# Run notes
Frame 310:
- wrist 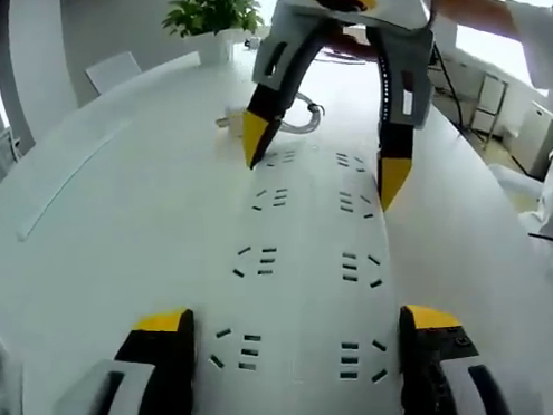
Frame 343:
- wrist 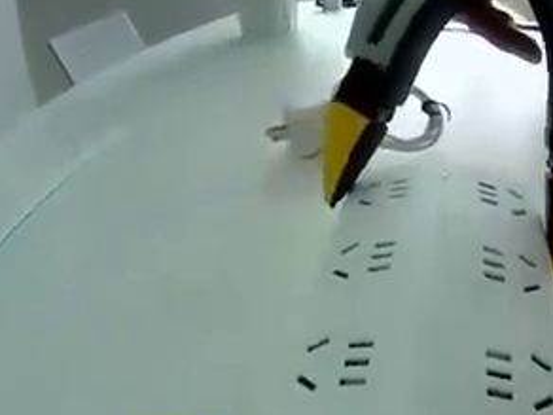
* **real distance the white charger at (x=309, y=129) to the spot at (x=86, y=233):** 176mm.
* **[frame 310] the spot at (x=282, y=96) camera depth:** 150mm.
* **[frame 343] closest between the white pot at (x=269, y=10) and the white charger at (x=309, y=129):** The white charger.
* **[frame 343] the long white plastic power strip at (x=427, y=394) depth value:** 91mm.
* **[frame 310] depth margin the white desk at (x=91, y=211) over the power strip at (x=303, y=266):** 85mm.
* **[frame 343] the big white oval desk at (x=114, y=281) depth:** 214mm.
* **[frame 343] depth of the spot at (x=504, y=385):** 87mm.
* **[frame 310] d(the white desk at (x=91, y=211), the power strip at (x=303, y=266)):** 230mm.
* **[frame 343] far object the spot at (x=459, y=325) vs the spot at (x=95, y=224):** The spot at (x=95, y=224).
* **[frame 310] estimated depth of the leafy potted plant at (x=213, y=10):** 552mm.
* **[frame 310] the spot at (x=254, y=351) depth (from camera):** 84mm.
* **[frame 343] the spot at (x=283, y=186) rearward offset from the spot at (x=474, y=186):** 94mm.
